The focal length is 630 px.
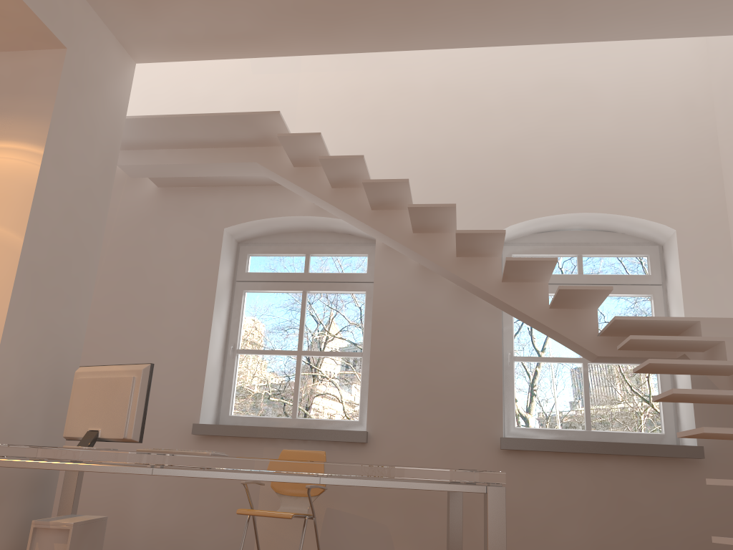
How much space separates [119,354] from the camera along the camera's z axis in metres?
5.16

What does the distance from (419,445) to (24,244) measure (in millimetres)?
2887

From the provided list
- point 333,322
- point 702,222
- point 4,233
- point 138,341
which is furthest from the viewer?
point 333,322

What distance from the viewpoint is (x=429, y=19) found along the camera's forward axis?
12.8ft

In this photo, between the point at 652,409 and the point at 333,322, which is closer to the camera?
the point at 652,409

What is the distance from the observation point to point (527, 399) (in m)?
6.62

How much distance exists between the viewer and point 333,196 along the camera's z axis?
4.57 m

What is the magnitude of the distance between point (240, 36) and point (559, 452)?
11.7 ft

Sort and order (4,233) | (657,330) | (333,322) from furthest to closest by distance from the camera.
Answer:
(333,322) → (657,330) → (4,233)

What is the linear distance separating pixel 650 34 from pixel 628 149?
1.29 m

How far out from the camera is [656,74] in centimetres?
523

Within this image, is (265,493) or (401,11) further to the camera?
(265,493)

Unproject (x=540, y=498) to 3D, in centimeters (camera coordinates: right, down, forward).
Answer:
(120, 155, 438)

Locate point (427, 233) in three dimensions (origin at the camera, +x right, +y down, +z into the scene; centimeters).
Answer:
(42, -29, 438)

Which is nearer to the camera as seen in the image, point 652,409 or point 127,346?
point 127,346

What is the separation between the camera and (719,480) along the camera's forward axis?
2179 millimetres

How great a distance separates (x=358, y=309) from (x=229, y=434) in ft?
8.93

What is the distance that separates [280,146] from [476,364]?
2.19m

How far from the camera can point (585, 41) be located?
402 centimetres

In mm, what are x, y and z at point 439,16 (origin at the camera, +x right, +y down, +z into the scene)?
(444, -1575, 3876)

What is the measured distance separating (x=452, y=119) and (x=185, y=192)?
2392 millimetres

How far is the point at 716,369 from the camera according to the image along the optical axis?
2.97 meters

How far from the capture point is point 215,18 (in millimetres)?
3993
